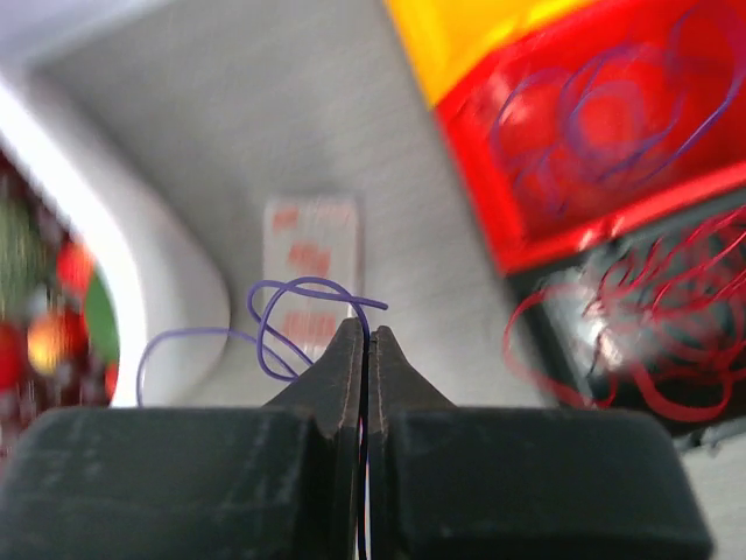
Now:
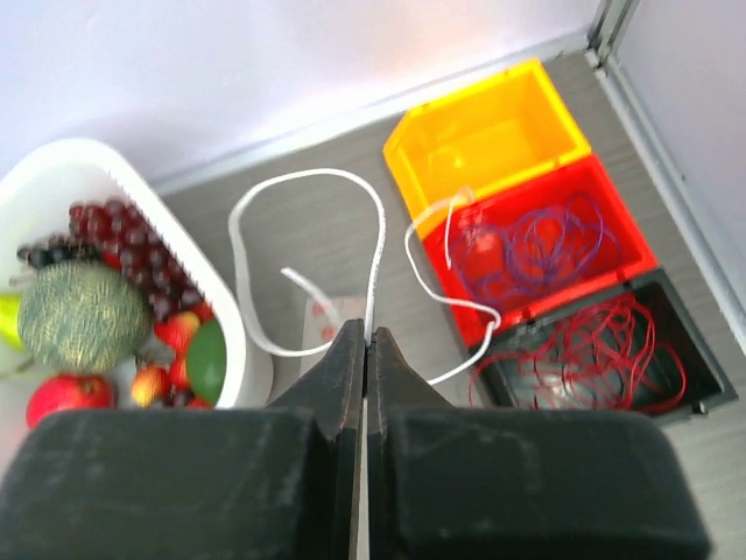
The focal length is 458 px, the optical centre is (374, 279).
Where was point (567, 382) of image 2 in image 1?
[648, 320]
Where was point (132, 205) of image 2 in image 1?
out of view
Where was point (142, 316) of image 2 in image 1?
[30, 244]
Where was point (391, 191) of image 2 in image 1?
[381, 24]
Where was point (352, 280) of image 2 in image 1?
[331, 172]
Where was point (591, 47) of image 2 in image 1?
out of view
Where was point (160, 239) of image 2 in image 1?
hidden
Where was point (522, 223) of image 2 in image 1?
[597, 69]
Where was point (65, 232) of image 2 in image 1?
out of view
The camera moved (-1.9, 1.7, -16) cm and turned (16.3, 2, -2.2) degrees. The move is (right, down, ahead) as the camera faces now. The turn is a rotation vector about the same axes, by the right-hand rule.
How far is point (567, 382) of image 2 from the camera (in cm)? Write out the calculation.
Match in image 1: (648, 320)
Lens distortion: small
Without the rotation = (648, 320) rotated by (-16.3, -2, 2.2) degrees = (641, 467)
Shift in y = 467 - 382 = 85 px
Pixels from centre = 467 - 279 = 188 px
Depth = (focal length · move down - pixels from centre · move ahead) / shift = (458 · 1.7 - 188 · (-16)) / 85 = (778.6 - (-3008)) / 85 = 3786.6 / 85 = 44.5 cm
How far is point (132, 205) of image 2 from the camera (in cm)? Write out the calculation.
Match in image 1: out of view, so can't triangulate
Depth ≈ 46.7 cm
